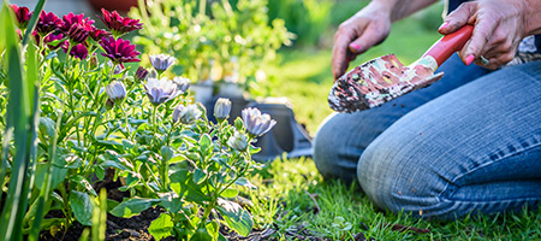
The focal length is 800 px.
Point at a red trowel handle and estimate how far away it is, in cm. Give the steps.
Position in the image: (450, 43)
Edges: (423, 56), (473, 27)
Size in the image = sqrt((473 - 423)^2 + (56 - 27)^2) = 58 px
Actual size ≈ 8.5 cm
Distance = focal length * actual size / size in the image = 800 * 8.5 / 58 = 117.2 cm
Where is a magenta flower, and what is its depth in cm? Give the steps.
Position in the image: (119, 23)
Edges: (97, 16), (141, 28)
Size in the image = sqrt((141 - 97)^2 + (28 - 16)^2) = 46 px
Actual size ≈ 6.0 cm
Distance = focal length * actual size / size in the image = 800 * 6.0 / 46 = 104.3 cm
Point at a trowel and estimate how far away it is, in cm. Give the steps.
Position in the image: (393, 76)
Edges: (330, 104), (473, 30)
Size in the image = sqrt((473 - 330)^2 + (104 - 30)^2) = 161 px
Actual size ≈ 24.3 cm
Distance = focal length * actual size / size in the image = 800 * 24.3 / 161 = 120.7 cm
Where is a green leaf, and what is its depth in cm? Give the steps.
Position in the image: (132, 206)
Edges: (111, 213), (159, 199)
Size in the image = sqrt((159 - 111)^2 + (213 - 199)^2) = 50 px
Actual size ≈ 6.6 cm
Distance = focal length * actual size / size in the image = 800 * 6.6 / 50 = 105.6 cm
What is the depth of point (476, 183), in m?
1.33
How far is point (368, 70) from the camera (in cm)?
122.5
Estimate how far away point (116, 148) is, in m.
1.09
